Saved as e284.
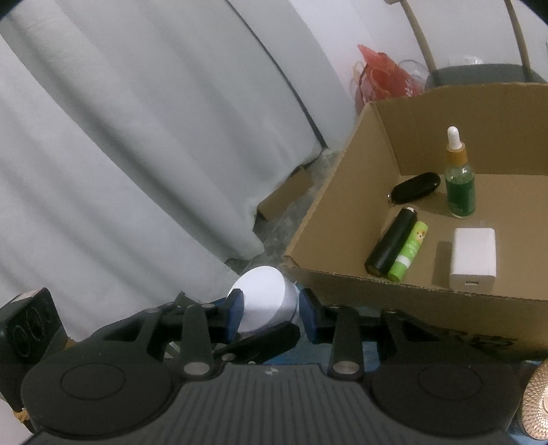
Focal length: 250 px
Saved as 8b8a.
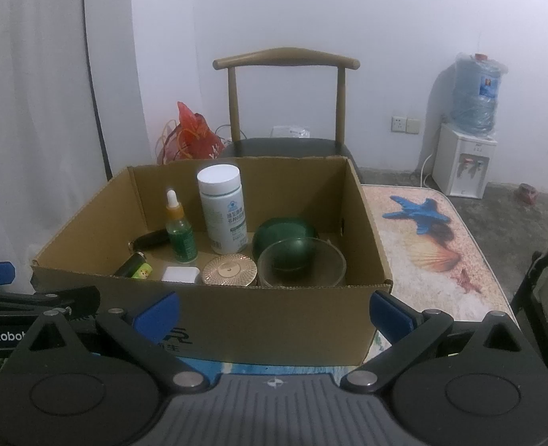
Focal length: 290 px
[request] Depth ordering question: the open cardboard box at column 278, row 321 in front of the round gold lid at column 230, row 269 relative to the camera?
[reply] Yes.
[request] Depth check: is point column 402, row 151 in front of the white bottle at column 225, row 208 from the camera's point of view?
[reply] No.
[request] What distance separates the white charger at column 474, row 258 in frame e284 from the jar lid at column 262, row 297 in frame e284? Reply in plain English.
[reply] The white charger at column 474, row 258 in frame e284 and the jar lid at column 262, row 297 in frame e284 are 17.2 centimeters apart.
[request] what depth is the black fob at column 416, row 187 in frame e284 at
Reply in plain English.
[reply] In camera coordinates, the black fob at column 416, row 187 in frame e284 has a depth of 25.9 centimeters.
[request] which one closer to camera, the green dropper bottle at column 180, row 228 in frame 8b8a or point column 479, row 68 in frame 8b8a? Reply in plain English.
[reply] Of the green dropper bottle at column 180, row 228 in frame 8b8a and point column 479, row 68 in frame 8b8a, the one in front from the camera's view is the green dropper bottle at column 180, row 228 in frame 8b8a.
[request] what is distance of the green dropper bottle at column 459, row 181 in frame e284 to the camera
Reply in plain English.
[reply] The z-distance from the camera to the green dropper bottle at column 459, row 181 in frame e284 is 18.5 centimeters.
